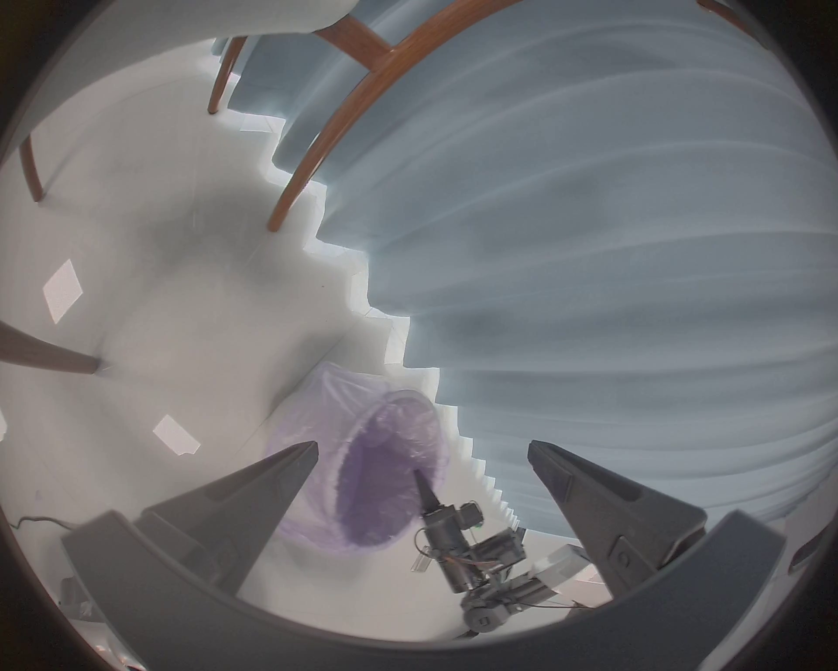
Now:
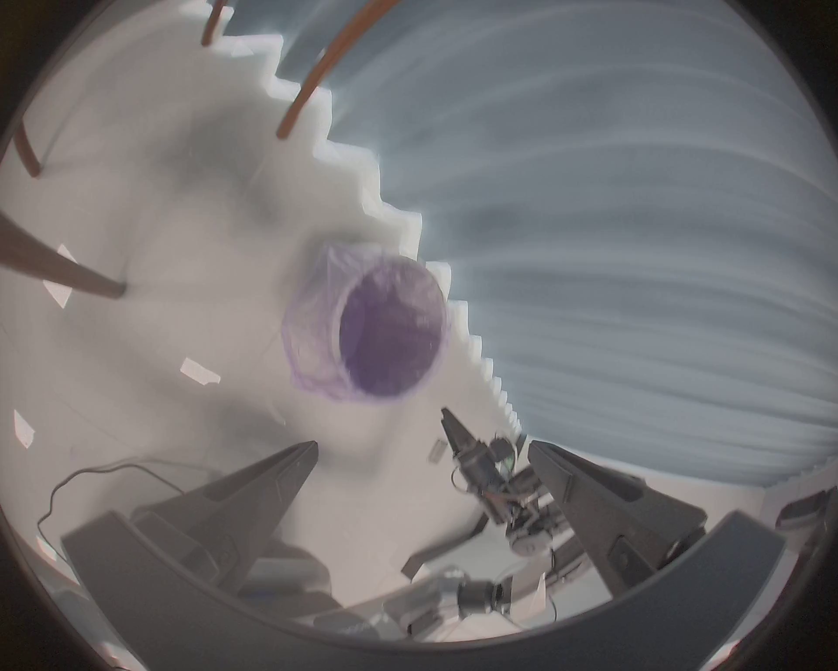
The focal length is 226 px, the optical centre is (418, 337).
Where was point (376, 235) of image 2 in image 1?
[362, 335]
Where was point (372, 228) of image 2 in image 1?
[359, 328]
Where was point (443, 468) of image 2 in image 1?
[428, 576]
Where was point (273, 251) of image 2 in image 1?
[253, 347]
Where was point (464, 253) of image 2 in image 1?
[452, 359]
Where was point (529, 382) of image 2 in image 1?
[523, 480]
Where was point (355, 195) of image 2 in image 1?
[344, 294]
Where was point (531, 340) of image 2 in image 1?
[524, 442]
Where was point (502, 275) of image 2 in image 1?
[491, 378]
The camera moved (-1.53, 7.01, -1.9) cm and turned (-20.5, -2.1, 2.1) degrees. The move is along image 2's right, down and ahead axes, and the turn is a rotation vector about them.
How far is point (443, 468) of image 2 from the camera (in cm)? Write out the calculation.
Same point in image 1: (428, 576)
Lens distortion: too large to triangulate
Depth: about 98.8 cm
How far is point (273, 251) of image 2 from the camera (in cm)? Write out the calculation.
Same point in image 1: (253, 347)
Lens distortion: too large to triangulate
Depth: about 41.1 cm
